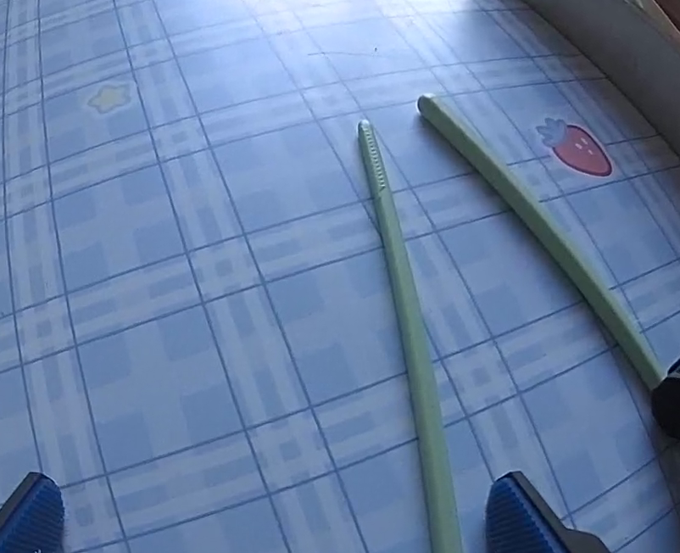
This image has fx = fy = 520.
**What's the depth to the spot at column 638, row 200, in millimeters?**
Around 164 millimeters

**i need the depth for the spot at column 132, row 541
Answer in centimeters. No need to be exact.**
Around 10 centimeters

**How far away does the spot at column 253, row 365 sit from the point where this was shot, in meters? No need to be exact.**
Around 0.12 meters

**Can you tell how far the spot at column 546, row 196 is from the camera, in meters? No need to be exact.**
Around 0.16 meters

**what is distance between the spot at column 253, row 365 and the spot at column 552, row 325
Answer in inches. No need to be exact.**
Around 3 inches

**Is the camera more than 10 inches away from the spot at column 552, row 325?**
No

